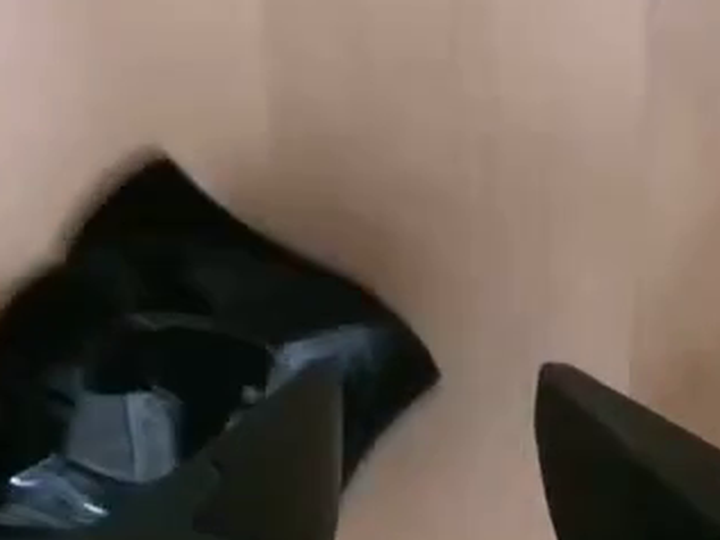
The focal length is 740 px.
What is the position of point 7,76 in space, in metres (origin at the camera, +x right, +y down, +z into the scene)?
(-0.093, -0.051, 0.198)

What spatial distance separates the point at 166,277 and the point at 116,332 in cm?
1.9

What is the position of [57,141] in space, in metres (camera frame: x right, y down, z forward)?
(-0.081, -0.034, 0.201)

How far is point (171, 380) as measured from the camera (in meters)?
0.185

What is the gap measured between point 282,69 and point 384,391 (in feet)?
0.279

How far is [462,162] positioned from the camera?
0.627 ft

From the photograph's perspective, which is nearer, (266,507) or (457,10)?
(266,507)

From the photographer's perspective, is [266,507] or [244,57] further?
[244,57]

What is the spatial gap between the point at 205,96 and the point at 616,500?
150mm

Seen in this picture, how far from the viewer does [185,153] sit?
19.8 centimetres

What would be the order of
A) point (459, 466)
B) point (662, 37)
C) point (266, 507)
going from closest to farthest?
point (266, 507)
point (662, 37)
point (459, 466)

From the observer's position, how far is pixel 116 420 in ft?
0.609

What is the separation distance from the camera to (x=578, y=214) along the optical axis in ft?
0.629

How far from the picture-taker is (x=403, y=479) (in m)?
0.217

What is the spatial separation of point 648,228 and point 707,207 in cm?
1.5

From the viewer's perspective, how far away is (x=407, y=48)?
185mm

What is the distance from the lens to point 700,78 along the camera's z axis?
0.180m

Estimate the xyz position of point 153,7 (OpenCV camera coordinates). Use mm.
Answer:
(-52, -66, 189)

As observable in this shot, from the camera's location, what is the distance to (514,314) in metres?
0.200

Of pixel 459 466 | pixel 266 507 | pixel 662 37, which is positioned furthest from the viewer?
pixel 459 466

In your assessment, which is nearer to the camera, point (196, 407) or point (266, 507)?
point (266, 507)

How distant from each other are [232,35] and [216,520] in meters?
0.151
